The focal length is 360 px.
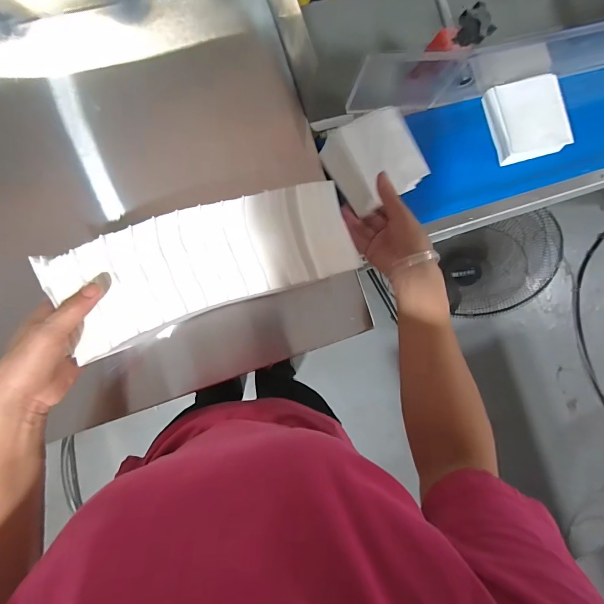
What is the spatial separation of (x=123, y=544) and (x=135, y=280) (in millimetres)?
229

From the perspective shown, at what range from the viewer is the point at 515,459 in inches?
56.17

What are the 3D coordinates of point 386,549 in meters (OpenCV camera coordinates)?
(0.043, 0.127, 0.182)

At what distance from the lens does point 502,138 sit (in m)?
0.504

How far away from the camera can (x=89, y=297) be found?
31.7 centimetres

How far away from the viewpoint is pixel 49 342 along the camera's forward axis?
0.299m

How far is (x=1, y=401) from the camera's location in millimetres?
293

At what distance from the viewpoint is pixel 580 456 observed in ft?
4.903

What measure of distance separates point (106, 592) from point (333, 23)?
1790 mm

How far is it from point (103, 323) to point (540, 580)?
1.236ft

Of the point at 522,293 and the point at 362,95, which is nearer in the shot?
the point at 362,95

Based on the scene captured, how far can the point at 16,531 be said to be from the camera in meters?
0.303

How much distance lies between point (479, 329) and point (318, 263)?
114.7 cm

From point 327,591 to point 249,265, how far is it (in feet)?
0.892

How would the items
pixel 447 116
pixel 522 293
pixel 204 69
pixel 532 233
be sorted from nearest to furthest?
pixel 204 69 < pixel 447 116 < pixel 532 233 < pixel 522 293

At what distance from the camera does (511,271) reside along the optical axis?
113.0 cm

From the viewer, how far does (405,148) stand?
470 millimetres

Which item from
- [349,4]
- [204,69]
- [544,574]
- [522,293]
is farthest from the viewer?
[349,4]

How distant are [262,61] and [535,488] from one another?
1753mm

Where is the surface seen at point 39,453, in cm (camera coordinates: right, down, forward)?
(-23.5, 13.5, 31.8)

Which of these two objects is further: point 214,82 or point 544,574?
point 214,82

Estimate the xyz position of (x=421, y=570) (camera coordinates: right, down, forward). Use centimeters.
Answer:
(5.9, 13.2, 17.5)

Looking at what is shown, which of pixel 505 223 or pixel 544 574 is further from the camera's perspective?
pixel 505 223
